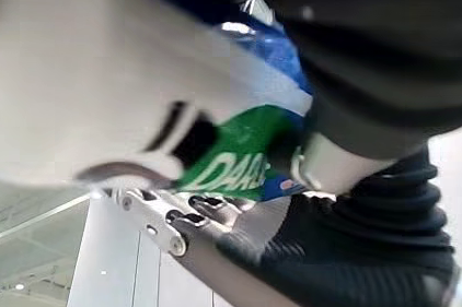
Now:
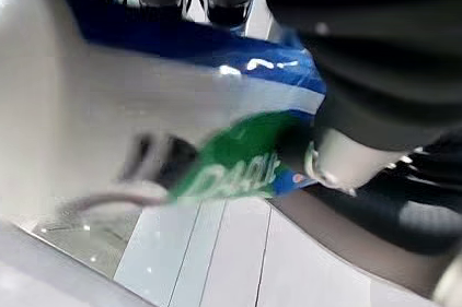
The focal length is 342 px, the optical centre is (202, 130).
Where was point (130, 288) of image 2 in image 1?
out of view
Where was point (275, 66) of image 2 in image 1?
moved
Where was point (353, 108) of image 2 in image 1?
on the gripper
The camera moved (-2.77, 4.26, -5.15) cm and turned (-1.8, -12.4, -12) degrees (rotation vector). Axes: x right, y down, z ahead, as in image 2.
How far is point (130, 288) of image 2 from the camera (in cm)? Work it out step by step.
Same point in image 1: out of view, so can't triangulate
Estimated depth: about 54.0 cm
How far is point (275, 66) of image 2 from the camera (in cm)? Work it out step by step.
Same point in image 1: it moved, so can't triangulate
Estimated depth: about 11.4 cm
